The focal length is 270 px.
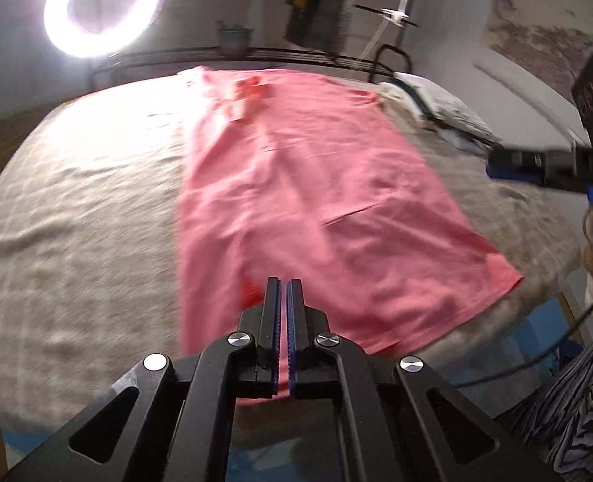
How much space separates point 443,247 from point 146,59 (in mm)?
1355

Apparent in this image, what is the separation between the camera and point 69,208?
7.86 inches

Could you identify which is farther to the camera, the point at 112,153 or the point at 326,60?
the point at 326,60

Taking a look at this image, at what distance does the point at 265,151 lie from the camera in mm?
289

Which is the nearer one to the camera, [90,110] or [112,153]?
[112,153]

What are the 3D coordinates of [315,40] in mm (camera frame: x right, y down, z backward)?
(78, -715, -773)

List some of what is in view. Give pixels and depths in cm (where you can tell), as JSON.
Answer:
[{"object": "grey checked bed cover", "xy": [63, 226], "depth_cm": 18.6}, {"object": "pink shirt", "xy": [303, 187], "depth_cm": 26.3}, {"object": "bright ring light", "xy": [103, 0]}, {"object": "metal bed rail", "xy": [303, 57], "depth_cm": 104.3}]

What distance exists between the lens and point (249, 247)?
0.205m

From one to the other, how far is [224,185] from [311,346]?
0.196m

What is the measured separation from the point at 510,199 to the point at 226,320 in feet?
1.594

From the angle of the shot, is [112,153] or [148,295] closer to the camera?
[148,295]

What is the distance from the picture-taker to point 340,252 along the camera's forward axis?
216mm

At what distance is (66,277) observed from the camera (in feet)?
0.534

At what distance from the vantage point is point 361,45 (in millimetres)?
1290

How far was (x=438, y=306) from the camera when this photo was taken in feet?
0.649

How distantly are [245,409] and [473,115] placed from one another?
2.280 feet

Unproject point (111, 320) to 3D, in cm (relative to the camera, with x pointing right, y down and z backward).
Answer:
(-13.6, 6.3, -15.9)

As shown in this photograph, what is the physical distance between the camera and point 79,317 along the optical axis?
0.152 metres
